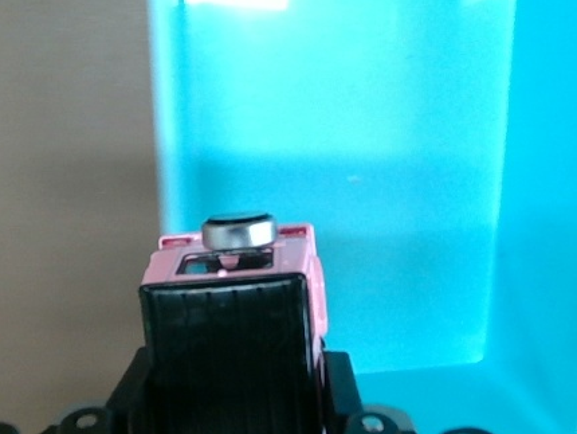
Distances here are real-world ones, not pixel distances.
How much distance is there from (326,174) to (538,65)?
15.4cm

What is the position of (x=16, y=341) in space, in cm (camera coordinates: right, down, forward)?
(-18.9, 8.7, 36.1)

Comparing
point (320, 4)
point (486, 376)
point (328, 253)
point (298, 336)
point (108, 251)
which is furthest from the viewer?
point (486, 376)

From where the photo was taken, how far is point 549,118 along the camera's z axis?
1.068 feet

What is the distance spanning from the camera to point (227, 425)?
13.6cm

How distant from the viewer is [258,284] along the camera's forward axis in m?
0.130

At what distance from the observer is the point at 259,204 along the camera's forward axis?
36.0 centimetres

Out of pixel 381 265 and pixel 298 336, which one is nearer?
pixel 298 336

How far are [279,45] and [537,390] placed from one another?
29.2 cm

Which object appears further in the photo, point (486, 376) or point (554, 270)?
point (486, 376)

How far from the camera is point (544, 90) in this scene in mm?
328

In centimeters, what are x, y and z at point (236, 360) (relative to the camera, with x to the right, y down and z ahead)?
(-1.3, 3.6, 13.4)

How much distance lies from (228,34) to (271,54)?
3.0 centimetres

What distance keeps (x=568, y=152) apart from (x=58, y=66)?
318 millimetres

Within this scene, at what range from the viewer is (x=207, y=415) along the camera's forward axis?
0.444ft

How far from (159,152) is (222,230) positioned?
8.45 inches

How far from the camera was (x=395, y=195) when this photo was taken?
1.226ft

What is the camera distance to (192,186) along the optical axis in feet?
1.140

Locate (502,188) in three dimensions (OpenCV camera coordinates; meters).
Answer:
(0.158, -0.021, 0.383)

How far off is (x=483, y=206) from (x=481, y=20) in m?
0.132

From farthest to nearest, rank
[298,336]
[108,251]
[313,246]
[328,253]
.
1. [328,253]
2. [108,251]
3. [313,246]
4. [298,336]

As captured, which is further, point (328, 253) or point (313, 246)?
point (328, 253)

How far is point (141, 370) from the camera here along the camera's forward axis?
143mm
